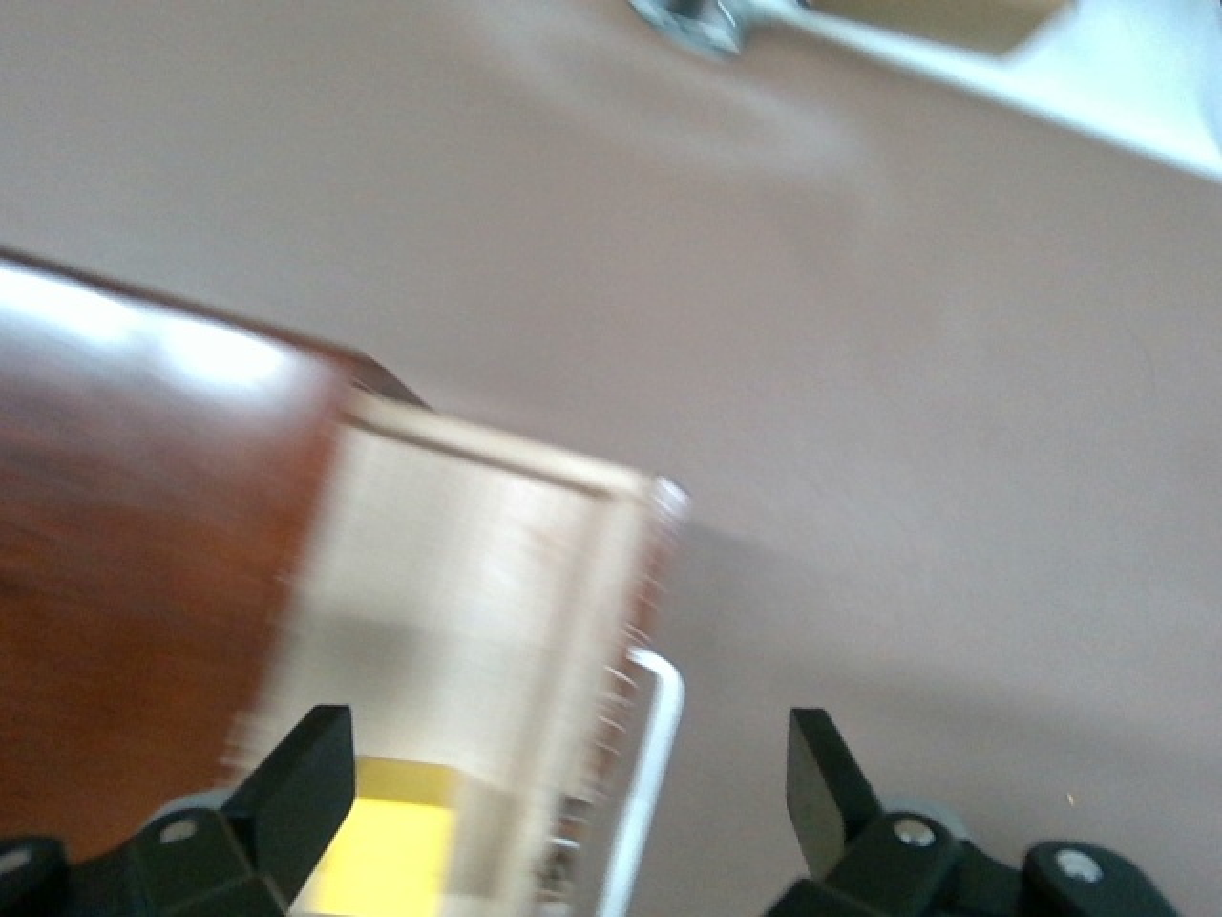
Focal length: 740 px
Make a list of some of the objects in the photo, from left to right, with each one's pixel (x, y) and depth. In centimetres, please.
- brown wooden cabinet: [165, 463]; 26.9 cm
- yellow block: [388, 856]; 31.2 cm

